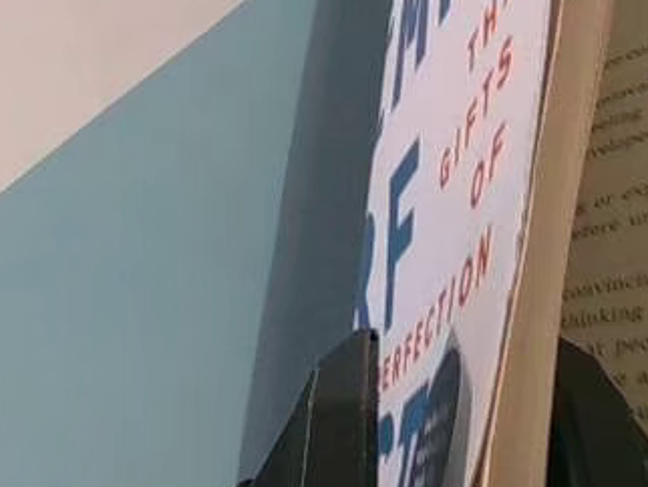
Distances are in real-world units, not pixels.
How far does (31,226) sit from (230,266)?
211 millimetres

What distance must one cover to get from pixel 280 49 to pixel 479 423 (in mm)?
802

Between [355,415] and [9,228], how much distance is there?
33.03 inches

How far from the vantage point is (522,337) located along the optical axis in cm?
7.4

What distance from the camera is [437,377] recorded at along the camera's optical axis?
9.1cm

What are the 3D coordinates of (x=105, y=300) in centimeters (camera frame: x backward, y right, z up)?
(-82.5, -21.4, -5.7)

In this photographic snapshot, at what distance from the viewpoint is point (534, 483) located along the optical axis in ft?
0.23

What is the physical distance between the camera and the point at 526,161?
75 millimetres

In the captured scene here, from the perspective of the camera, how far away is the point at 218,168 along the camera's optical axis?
83.1 centimetres

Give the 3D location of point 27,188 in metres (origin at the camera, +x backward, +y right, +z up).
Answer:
(-0.856, -0.301, 0.056)

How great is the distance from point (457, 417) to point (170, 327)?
0.75 metres

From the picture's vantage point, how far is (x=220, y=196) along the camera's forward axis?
2.711ft

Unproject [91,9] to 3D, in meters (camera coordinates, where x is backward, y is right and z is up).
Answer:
(-0.880, -0.243, 0.246)

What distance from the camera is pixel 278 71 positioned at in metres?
0.84

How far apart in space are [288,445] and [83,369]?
78.2 centimetres

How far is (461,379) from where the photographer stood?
0.08 m

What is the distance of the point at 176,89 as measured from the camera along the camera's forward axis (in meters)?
0.85
